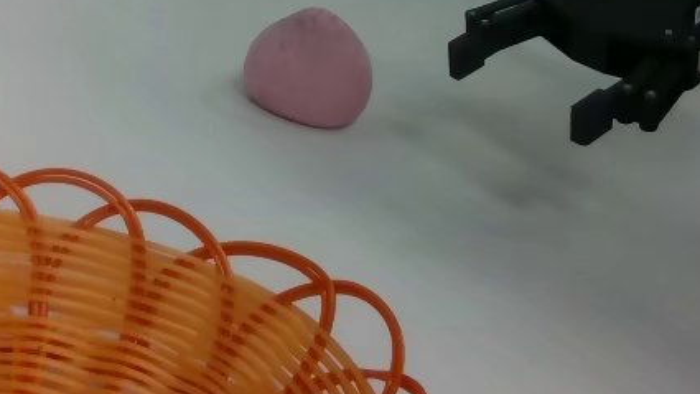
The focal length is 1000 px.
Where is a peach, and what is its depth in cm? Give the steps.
Pixel: (310, 68)
Edges: (253, 43), (370, 90)
Size in the image = √((370 − 253)² + (90 − 43)²) = 126 px
Physical size ≈ 6.3 cm
Distance = focal length × physical size / size in the image = 1000 × 6.3 / 126 = 50.0 cm
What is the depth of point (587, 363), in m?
0.352
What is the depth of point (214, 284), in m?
0.278
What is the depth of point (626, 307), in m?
0.399
